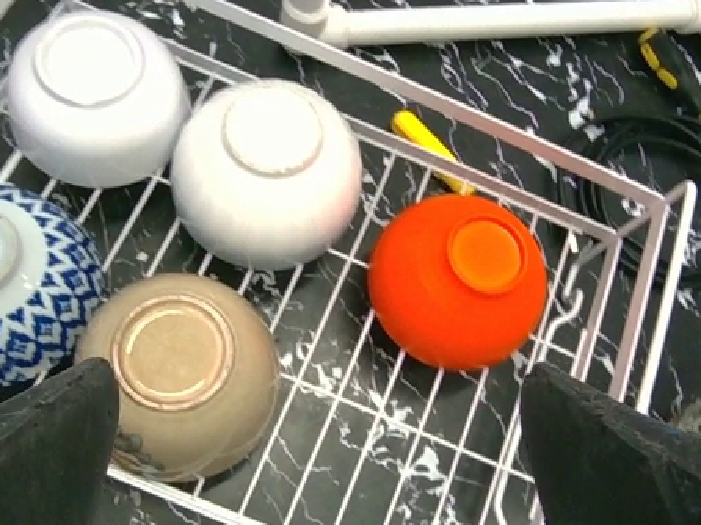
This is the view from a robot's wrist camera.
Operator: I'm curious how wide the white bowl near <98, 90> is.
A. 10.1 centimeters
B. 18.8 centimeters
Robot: A.
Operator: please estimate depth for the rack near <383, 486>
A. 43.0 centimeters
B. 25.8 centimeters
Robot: A.
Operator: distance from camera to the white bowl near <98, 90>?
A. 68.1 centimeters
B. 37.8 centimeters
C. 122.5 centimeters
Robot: B.
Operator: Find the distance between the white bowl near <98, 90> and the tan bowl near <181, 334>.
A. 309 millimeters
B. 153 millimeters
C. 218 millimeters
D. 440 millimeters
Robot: B.
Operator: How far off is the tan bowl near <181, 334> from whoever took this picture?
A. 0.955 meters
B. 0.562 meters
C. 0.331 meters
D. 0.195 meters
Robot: C.
